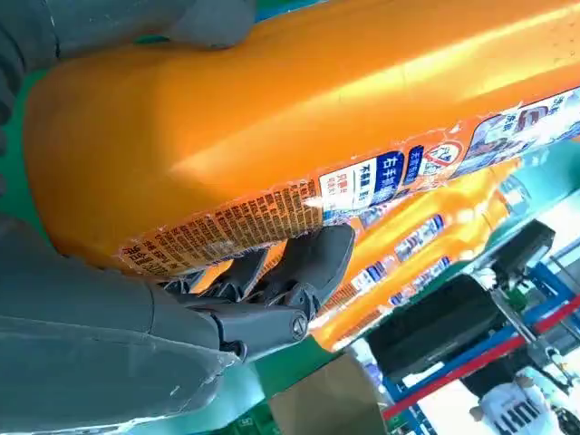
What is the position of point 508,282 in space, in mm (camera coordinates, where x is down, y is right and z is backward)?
(135, 455, -835)

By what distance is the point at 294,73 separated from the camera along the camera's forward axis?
0.338 feet

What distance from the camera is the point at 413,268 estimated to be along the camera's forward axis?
44.7 centimetres

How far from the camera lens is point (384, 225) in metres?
0.348

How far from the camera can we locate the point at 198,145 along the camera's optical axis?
99 millimetres

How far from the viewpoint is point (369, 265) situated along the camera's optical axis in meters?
0.364

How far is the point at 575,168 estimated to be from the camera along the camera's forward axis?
0.615 meters

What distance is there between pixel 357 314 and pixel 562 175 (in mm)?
406

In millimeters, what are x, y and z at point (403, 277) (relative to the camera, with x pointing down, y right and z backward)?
(68, 128, -450)

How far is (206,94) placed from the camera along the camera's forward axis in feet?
0.329

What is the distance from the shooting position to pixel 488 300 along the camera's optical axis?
0.802 m
